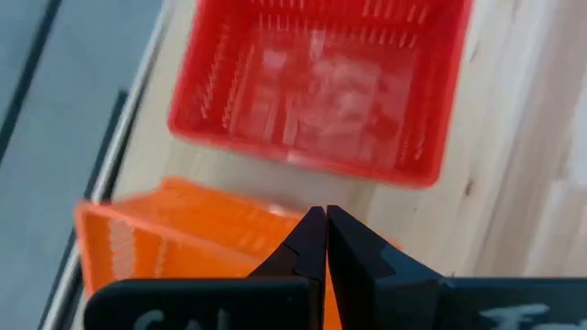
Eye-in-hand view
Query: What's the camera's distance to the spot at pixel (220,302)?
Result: 3.6 cm
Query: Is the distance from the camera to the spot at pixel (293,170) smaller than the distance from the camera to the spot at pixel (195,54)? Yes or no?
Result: no
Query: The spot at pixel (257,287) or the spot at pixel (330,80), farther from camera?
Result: the spot at pixel (330,80)
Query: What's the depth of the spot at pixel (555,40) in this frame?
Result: 24.8 cm
